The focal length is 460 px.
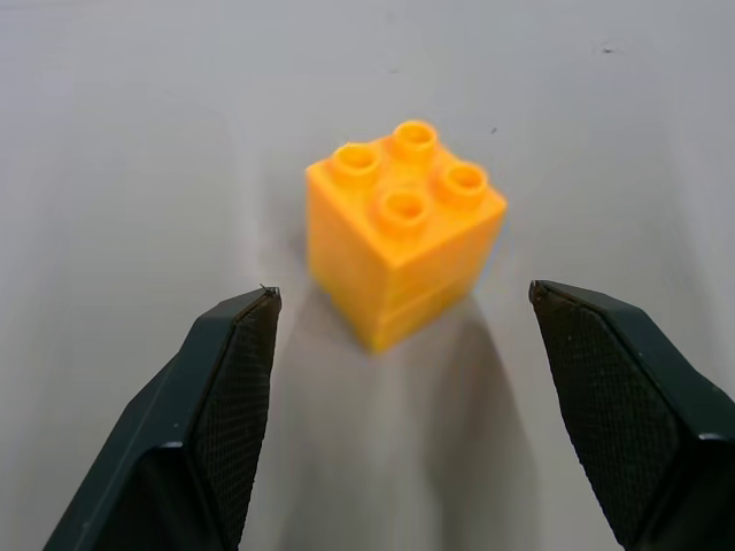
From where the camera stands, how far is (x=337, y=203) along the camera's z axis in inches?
3.88

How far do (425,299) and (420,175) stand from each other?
29mm

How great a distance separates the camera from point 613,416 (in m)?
0.068

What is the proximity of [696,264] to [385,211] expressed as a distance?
0.352 ft

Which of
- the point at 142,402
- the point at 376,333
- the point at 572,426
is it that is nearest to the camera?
the point at 142,402

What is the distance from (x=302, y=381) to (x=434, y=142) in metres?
0.064

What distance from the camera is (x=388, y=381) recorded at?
0.358 ft

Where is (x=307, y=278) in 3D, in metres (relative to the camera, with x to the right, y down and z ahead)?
(-0.016, 0.000, 0.125)

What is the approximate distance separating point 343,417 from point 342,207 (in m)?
0.047

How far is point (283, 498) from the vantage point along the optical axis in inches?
3.62

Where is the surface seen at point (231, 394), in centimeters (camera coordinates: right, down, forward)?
(-2.1, 1.8, 6.9)

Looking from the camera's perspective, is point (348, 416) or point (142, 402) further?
point (348, 416)

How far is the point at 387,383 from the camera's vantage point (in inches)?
4.29

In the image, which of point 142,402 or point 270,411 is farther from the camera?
point 270,411

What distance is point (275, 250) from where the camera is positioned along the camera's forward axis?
12.9cm

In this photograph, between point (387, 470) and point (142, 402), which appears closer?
point (142, 402)

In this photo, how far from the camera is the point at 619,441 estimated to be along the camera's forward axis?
0.067m

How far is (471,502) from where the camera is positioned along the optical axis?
9.4 centimetres

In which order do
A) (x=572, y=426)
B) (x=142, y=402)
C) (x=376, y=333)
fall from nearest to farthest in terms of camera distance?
(x=142, y=402)
(x=572, y=426)
(x=376, y=333)

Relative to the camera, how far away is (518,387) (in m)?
0.109

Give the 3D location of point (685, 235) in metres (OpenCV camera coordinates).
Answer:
(0.102, -0.013, 0.143)

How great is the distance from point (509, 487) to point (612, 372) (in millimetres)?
41
